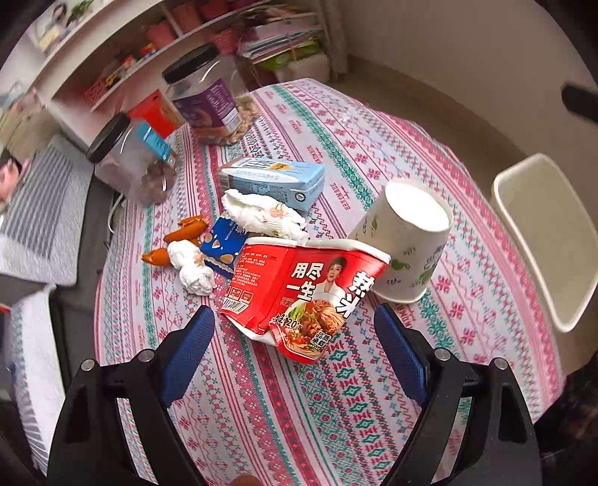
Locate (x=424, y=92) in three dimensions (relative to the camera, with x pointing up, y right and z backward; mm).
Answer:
(548, 460, -576)

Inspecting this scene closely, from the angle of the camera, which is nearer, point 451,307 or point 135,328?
point 451,307

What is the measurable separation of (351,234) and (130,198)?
0.369 meters

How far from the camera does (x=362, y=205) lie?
9.22 inches

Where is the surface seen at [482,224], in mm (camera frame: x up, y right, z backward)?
(24, 204, -185)

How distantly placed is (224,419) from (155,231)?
11.44 inches

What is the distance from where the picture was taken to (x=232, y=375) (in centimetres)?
20.1

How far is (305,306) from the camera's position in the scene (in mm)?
149

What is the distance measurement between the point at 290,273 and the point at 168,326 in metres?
0.178

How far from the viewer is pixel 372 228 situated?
14.9 cm

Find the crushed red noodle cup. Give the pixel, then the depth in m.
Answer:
(299, 288), 0.168 m

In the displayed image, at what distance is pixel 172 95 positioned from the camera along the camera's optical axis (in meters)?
0.254

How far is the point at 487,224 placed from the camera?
0.182 m

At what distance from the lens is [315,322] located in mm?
134

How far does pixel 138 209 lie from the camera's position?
362mm

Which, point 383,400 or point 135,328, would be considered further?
point 135,328

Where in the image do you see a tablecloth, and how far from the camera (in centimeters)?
(374,393), 16.1 centimeters

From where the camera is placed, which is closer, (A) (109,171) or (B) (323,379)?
(B) (323,379)

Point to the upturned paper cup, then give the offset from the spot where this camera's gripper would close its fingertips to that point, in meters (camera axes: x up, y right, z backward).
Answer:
(407, 243), offset (0.037, 0.071, 0.000)

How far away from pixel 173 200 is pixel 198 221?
0.104 m
